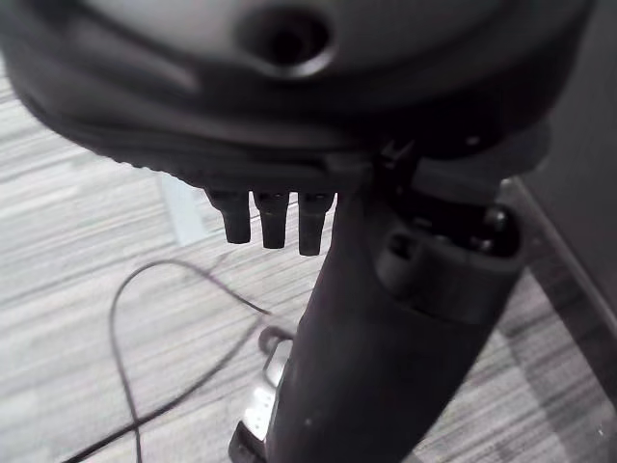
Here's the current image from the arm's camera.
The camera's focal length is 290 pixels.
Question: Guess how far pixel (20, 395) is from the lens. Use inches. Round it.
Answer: 23 inches

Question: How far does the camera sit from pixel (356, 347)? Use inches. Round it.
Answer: 3 inches

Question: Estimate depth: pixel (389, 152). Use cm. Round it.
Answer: 5 centimetres

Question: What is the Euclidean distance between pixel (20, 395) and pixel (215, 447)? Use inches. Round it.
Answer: 17 inches

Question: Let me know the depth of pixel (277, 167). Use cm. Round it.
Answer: 6 centimetres

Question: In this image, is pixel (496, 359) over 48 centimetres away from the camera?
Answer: Yep

